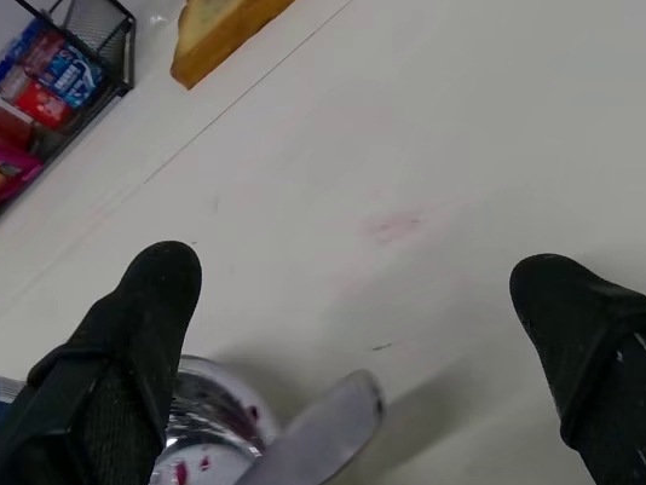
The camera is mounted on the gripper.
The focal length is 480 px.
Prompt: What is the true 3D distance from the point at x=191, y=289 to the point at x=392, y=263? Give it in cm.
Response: 7.6 centimetres

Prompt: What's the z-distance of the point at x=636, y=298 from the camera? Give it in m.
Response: 0.073 metres

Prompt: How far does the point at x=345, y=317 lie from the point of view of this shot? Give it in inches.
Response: 6.1 inches

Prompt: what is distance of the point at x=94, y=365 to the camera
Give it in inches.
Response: 2.5 inches

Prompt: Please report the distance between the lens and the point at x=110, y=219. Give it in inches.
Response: 12.5 inches

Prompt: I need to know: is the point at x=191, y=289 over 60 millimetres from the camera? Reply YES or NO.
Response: YES

